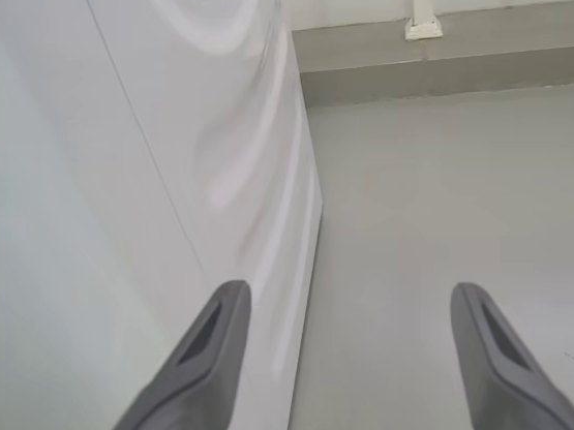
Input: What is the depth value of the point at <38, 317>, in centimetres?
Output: 27.0 cm
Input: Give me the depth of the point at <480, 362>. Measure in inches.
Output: 3.3 in
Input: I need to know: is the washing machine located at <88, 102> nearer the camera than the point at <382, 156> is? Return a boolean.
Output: True
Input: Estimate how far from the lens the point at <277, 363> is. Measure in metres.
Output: 0.456 m
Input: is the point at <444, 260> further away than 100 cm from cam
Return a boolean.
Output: False
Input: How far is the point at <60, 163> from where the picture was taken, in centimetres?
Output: 20.7 cm
